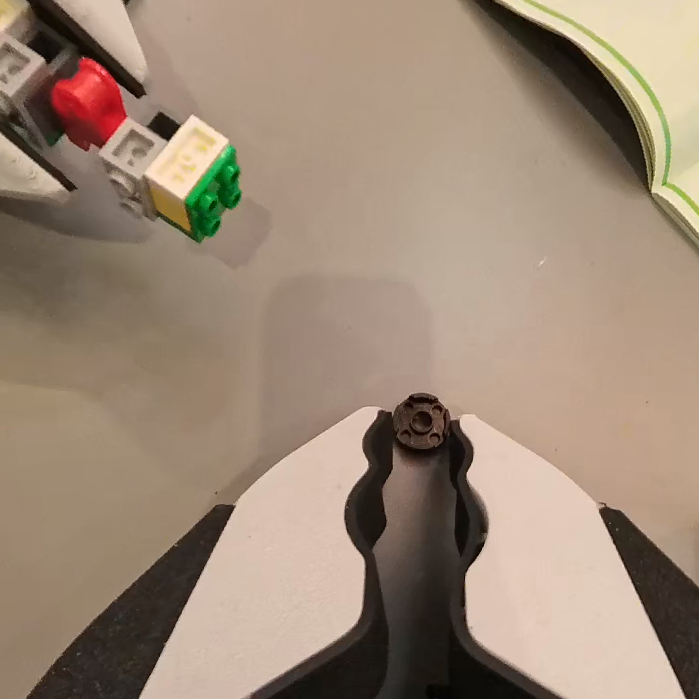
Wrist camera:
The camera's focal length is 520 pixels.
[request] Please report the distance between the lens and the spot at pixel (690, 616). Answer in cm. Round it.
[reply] 6 cm
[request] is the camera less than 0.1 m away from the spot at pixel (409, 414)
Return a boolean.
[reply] false
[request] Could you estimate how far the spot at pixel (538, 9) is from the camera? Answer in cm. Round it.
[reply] 19 cm
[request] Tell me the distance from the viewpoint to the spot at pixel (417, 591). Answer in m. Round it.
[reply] 0.13 m
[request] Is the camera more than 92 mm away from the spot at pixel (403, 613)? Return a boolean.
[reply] true
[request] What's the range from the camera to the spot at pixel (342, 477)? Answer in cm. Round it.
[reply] 10 cm
